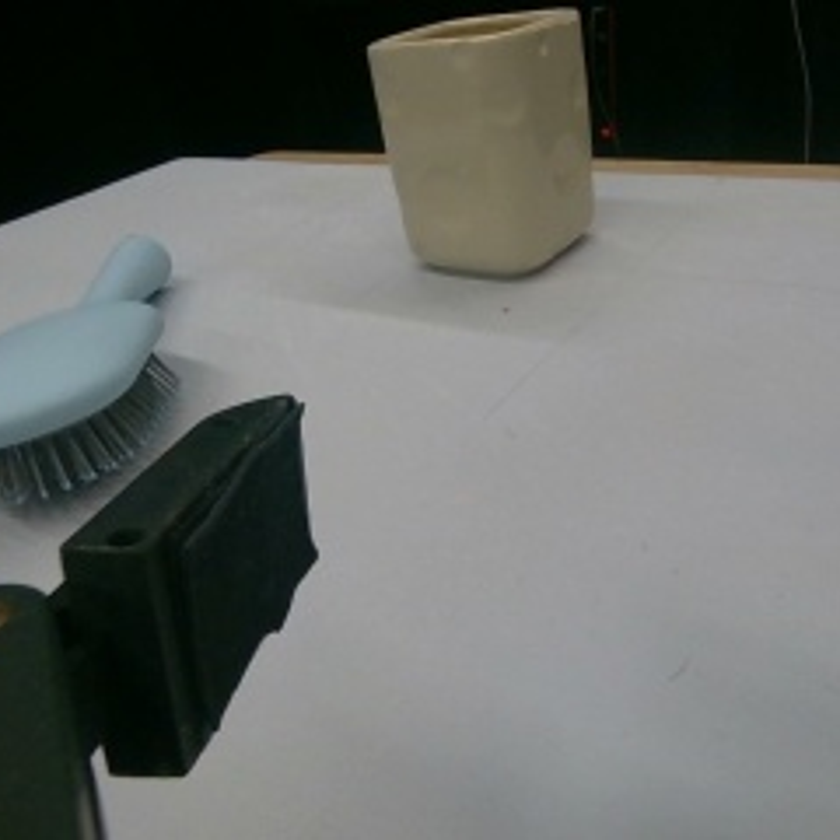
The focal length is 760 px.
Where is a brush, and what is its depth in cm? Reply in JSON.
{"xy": [43, 411], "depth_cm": 23.2}
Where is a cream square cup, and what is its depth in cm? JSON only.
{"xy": [477, 78], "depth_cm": 31.4}
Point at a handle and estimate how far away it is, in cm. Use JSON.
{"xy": [134, 267], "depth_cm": 38.8}
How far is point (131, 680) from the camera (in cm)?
6.9
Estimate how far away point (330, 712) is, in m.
0.174
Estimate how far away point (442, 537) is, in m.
0.219
